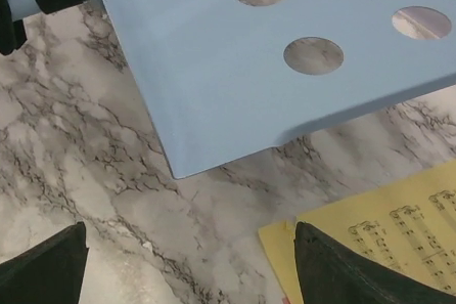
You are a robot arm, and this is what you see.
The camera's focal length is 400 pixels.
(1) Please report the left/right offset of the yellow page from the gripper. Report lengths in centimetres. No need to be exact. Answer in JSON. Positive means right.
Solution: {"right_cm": 21}
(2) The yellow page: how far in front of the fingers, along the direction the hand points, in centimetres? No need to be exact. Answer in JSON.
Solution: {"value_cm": 10}
